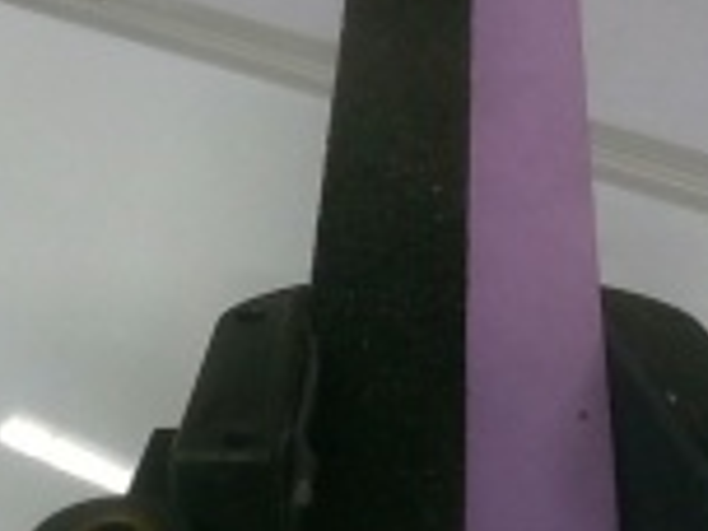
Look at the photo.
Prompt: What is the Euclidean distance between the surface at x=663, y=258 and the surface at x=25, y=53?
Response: Approx. 0.155 metres

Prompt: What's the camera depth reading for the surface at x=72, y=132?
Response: Approx. 0.228 metres

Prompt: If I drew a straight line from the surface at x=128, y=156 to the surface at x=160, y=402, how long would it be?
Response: Approx. 0.065 metres

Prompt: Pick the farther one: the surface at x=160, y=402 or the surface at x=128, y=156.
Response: The surface at x=128, y=156

